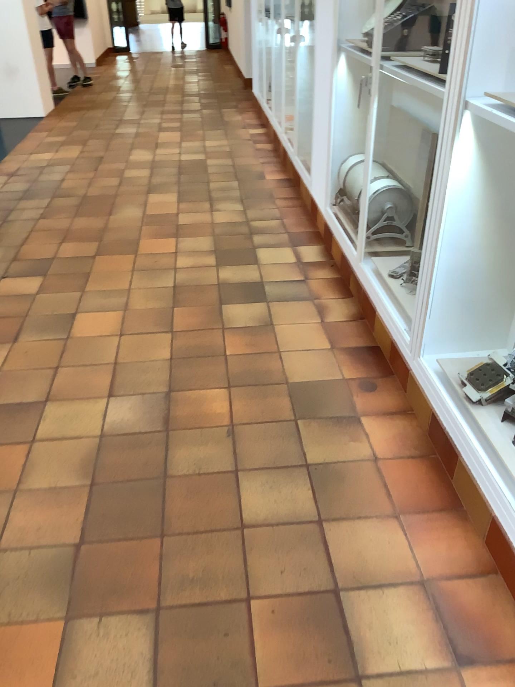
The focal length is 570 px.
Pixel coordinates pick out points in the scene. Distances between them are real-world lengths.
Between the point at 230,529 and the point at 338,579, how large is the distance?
1.21 feet

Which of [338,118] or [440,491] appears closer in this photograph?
[440,491]

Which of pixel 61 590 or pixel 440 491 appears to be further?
pixel 440 491

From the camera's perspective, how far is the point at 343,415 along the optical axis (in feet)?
7.48

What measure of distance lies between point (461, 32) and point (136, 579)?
1897 millimetres

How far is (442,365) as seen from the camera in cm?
223

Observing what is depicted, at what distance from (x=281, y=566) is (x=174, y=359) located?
1185mm

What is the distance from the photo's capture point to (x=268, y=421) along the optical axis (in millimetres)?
2264

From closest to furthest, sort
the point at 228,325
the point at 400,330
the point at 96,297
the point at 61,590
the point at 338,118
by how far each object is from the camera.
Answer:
the point at 61,590, the point at 400,330, the point at 228,325, the point at 96,297, the point at 338,118

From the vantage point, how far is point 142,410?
7.65ft

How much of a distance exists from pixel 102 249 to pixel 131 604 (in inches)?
102

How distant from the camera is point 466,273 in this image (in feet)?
7.10

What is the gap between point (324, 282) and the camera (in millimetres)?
3307

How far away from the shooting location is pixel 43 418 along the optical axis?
230cm

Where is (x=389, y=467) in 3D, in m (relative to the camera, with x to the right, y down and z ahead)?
(0.47, 0.47, 2.04)

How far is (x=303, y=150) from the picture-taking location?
186 inches

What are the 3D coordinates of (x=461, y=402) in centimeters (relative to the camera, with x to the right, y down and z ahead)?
(72, 23, 201)

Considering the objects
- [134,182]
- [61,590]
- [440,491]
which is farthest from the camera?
[134,182]

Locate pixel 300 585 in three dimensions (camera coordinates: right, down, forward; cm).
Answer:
(13, 72, 165)

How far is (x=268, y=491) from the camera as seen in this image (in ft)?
6.42

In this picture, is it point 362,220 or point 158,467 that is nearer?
point 158,467

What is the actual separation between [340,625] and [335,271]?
223 centimetres

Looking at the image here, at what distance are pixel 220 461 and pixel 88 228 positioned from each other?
8.36ft
